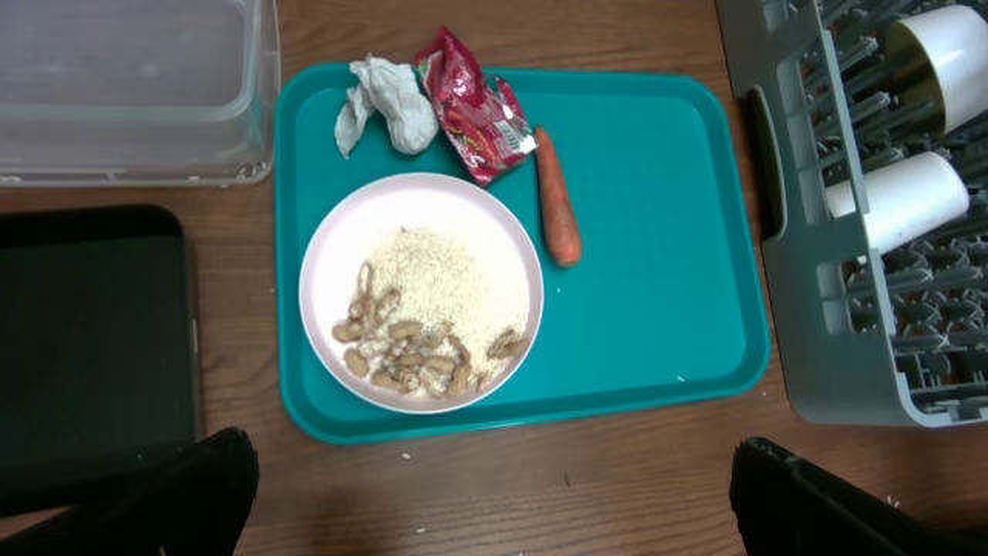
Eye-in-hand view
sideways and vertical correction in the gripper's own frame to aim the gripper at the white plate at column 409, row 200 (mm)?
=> The gripper should go 69 mm left and 48 mm down.
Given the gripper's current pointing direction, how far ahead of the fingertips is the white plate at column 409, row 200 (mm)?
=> Around 319 mm forward.
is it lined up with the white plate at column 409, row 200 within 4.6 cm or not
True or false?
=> False.
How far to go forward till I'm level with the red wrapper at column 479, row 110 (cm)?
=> The red wrapper at column 479, row 110 is 38 cm ahead.
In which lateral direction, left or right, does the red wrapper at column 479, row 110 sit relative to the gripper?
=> Left, as far as I can tell.
